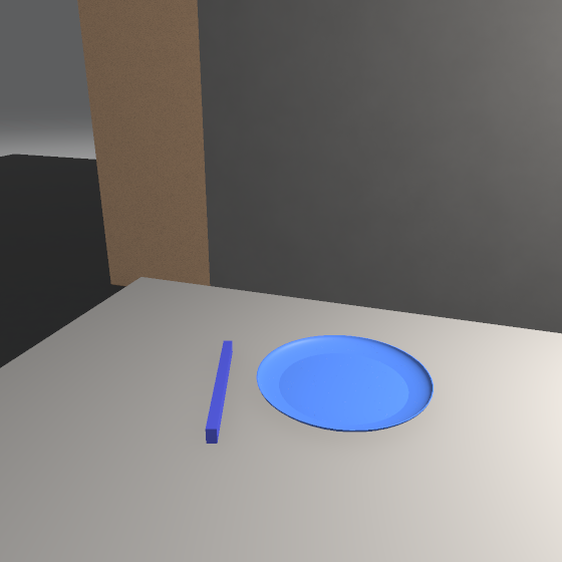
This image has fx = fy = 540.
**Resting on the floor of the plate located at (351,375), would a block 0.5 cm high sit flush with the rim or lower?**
Yes.

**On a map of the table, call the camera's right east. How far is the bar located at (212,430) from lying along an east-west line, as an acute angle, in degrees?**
90

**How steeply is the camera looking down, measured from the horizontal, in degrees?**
22

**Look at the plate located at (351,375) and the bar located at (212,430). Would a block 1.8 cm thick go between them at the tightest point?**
Yes.

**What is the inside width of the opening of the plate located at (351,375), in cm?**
17.2

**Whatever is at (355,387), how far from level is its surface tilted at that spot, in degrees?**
0

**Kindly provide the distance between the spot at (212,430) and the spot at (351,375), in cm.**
16.8

